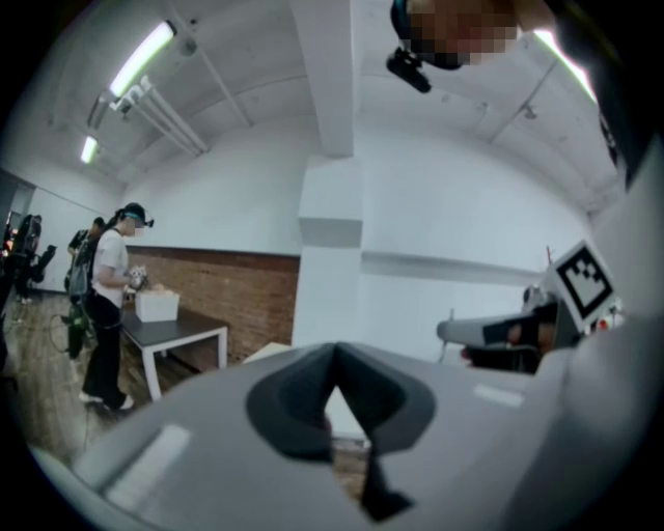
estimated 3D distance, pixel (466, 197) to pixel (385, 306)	122.1 centimetres
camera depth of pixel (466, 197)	108.8 centimetres
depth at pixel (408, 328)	109.4 centimetres
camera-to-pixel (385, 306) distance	114.1 centimetres
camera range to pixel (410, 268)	117.6 centimetres
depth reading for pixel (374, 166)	119.6 centimetres
